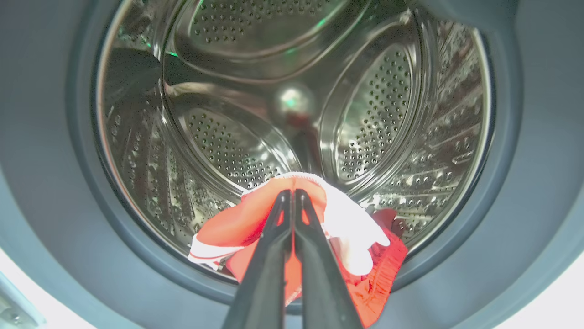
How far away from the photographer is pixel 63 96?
0.473ft

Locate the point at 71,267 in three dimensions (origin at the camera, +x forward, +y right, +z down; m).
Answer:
(0.140, -0.147, 0.060)

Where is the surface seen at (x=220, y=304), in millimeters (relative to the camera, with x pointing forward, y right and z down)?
(207, -69, 119)

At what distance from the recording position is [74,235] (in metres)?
0.149

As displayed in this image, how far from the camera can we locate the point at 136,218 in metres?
0.214

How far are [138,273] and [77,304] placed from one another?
0.046m

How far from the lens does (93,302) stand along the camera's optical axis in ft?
0.475

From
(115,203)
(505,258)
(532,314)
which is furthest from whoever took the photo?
(115,203)

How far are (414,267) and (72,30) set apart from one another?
30.1 centimetres

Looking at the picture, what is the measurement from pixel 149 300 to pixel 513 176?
26.8 cm

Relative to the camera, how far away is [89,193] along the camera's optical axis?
0.170 metres

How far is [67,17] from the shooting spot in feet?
0.401

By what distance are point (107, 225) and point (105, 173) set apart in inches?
1.87

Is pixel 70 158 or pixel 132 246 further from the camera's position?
pixel 132 246

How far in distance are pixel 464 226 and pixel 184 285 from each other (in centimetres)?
23.9

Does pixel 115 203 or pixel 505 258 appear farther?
pixel 115 203

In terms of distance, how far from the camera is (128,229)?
0.199 metres

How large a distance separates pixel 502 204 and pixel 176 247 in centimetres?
27.6

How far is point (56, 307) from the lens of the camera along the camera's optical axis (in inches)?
5.72

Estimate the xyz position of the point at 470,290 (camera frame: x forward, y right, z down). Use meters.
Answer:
(0.142, 0.117, 0.075)

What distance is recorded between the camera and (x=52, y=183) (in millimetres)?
137

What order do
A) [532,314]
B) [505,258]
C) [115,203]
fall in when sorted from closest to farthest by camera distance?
[505,258]
[532,314]
[115,203]

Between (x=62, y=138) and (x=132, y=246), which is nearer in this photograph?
(x=62, y=138)
